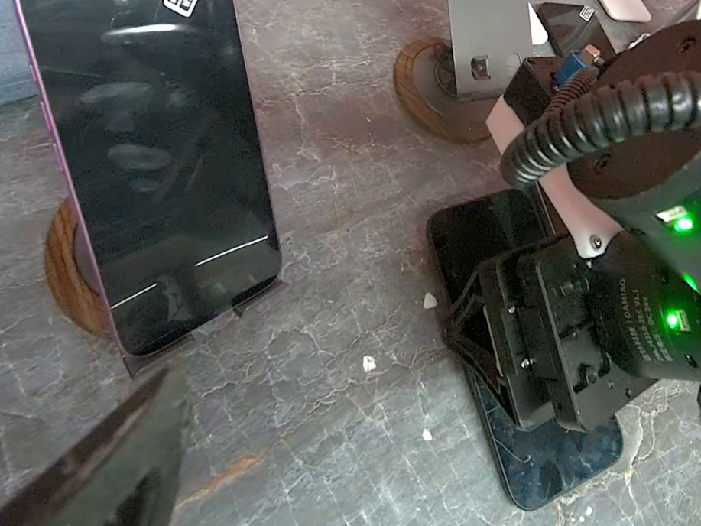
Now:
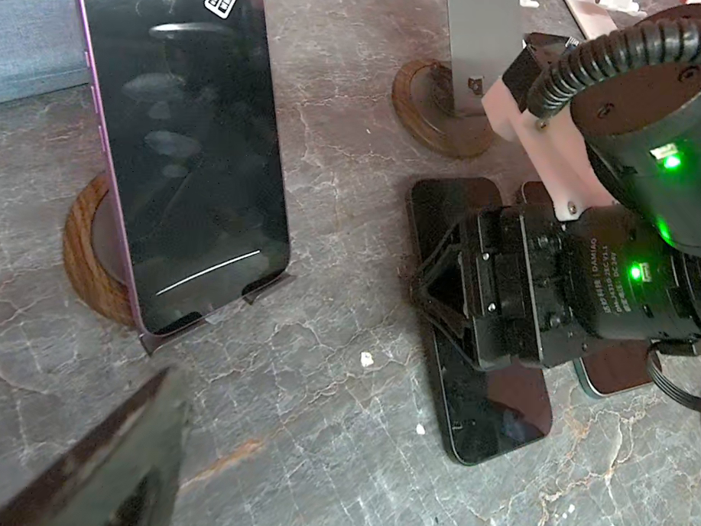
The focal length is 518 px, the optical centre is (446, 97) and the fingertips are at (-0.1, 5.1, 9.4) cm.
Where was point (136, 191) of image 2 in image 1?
[101, 210]
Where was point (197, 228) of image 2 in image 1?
[172, 244]
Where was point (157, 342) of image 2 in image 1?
[141, 362]
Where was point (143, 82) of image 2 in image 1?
[100, 94]
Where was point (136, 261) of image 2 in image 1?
[107, 282]
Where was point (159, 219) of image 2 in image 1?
[130, 237]
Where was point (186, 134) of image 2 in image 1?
[153, 145]
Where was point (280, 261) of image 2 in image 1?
[268, 270]
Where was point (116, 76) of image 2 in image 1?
[68, 89]
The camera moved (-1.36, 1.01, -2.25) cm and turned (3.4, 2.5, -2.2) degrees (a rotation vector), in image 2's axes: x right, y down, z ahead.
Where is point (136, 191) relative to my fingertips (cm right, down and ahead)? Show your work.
Match in image 1: (101, 210)
Lens distortion: small
Corrected for the turn = (101, 210) rotated by (-3.4, -2.5, 2.2) degrees = (57, 232)
Shift in x = 57 − 136 = -79 px
Pixels from centre = 57 − 446 = -389 px
Depth = (focal length × move right − pixels from centre × move ahead) ÷ shift = (518 × (-1.36) − (-389) × (-2.25)) ÷ (-79) = (-704.48 − 875.25) ÷ (-79) = -1579.73 ÷ (-79) = 20.0 cm
Right of the camera ≈ -12.0 cm
Down from the camera ≈ 3.4 cm
From the fingertips = (right, down, depth) − fingertips = (-12.0, 3.4, 20.0) − (-0.1, 5.1, 9.4) = (-11.9, -1.7, 10.6) cm
If I closed now, would that point be between the fingertips? no
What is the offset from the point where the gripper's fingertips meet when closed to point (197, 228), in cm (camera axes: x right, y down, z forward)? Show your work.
Match in image 1: (172, 244)
Lens distortion: small
Corrected for the turn = (172, 244) rotated by (-3.4, -2.5, 2.2) degrees = (131, 270)
Shift in x = 131 − 197 = -66 px
Pixels from centre = 131 − 446 = -315 px
Depth = (focal length × move right − pixels from centre × move ahead) ÷ shift = (518 × (-1.36) − (-315) × (-2.25)) ÷ (-66) = (-704.48 − 708.75) ÷ (-66) = -1413.23 ÷ (-66) = 21.4 cm
Right of the camera ≈ -10.3 cm
Down from the camera ≈ 5.1 cm
From the fingertips = (right, down, depth) − fingertips = (-10.3, 5.1, 21.4) − (-0.1, 5.1, 9.4) = (-10.2, 0.0, 12.0) cm
If I closed now, would that point be between the fingertips? no
